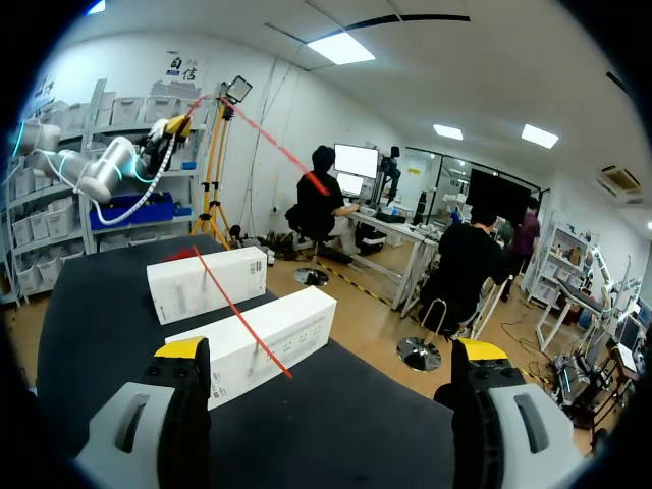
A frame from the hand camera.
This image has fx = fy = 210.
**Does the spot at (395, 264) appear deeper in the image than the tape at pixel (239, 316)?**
yes

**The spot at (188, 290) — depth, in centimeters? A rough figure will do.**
I'd estimate 36 cm.

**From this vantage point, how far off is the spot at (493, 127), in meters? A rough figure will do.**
I'd say 2.39 m.

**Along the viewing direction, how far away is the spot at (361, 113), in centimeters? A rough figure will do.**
Estimated at 367 cm.

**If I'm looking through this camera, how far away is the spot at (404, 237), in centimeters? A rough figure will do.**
Depth: 172 cm.

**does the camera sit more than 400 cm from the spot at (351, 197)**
no

